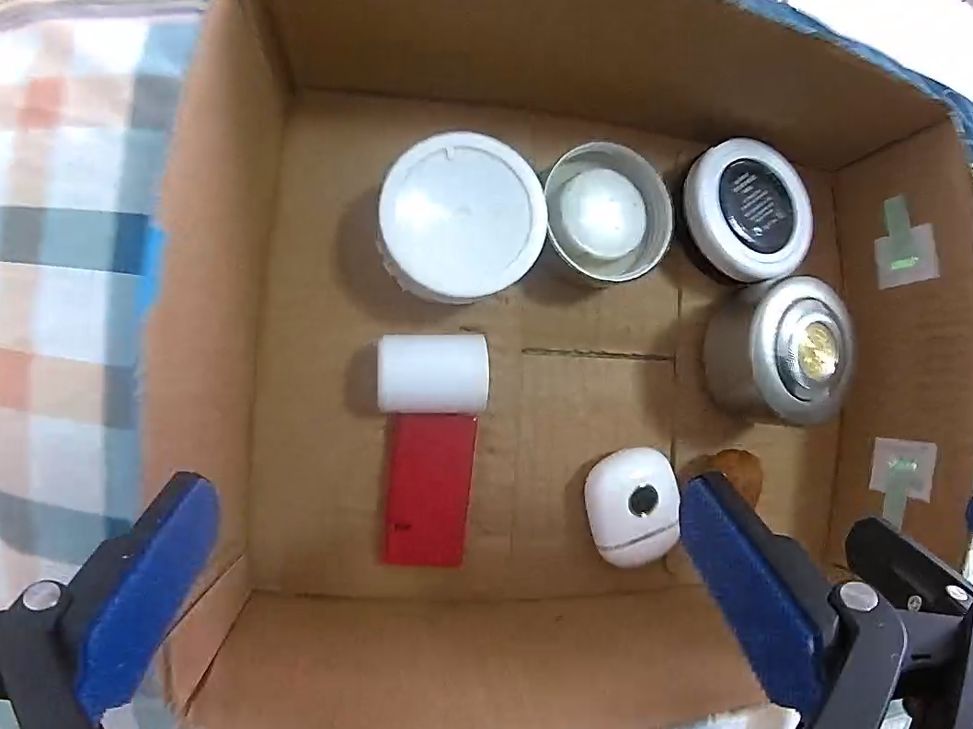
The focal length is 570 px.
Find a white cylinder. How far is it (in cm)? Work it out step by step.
Position in the image: (432, 361)
Edge pixels: (377, 374), (488, 374)
Span in pixels = 488 - 377 = 111 px
Actual span ≈ 4.4 cm
Distance from the camera = focal length · actual span / span in pixels = 570 · 4.4 / 111 = 22.6 cm
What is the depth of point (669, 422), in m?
0.261
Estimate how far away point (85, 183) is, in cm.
23.7
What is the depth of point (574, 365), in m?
0.259
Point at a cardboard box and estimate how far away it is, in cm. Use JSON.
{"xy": [222, 259], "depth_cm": 18.2}
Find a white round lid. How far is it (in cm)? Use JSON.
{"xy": [462, 215], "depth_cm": 21.6}
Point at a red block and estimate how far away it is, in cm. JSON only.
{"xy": [428, 488], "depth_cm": 23.1}
